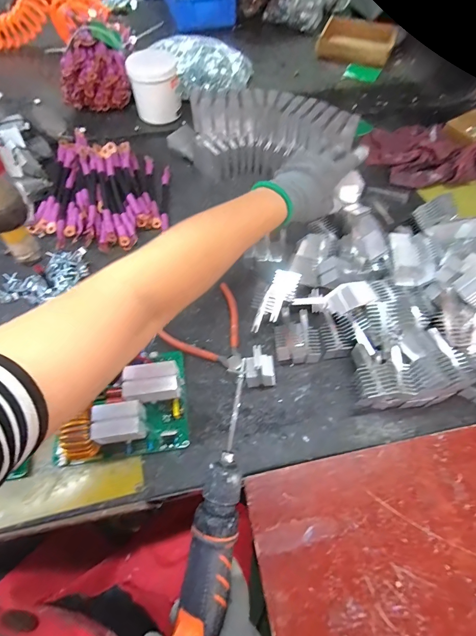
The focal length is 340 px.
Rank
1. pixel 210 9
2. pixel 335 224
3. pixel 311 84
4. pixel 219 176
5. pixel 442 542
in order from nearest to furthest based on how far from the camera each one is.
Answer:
pixel 442 542 → pixel 335 224 → pixel 219 176 → pixel 311 84 → pixel 210 9

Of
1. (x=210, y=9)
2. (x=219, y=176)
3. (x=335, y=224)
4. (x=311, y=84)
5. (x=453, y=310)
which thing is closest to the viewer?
(x=453, y=310)

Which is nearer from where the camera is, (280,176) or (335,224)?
(280,176)

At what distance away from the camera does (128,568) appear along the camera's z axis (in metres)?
0.54

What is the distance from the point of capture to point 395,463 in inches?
14.63

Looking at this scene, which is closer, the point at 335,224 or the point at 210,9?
the point at 335,224

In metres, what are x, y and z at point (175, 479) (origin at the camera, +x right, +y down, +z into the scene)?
(-0.069, 0.180, 0.374)

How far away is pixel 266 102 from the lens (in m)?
0.56

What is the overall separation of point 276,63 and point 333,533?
1003 millimetres

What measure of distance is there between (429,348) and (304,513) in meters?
0.23

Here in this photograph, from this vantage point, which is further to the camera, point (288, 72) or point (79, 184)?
point (288, 72)

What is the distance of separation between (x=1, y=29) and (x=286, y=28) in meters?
0.76

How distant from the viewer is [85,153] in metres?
0.58

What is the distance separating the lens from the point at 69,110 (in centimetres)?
73.8

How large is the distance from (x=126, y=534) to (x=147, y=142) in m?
0.74

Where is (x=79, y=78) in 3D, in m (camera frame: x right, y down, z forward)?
(-0.319, -0.479, 0.681)

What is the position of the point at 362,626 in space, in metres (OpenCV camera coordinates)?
(0.112, 0.278, 0.300)

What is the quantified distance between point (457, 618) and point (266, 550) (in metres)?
0.18

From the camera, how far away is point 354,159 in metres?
0.45

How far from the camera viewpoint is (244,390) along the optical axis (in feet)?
1.38

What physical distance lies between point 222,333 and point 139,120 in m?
0.54

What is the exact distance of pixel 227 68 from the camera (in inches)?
29.94

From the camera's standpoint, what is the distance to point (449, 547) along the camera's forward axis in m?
0.33
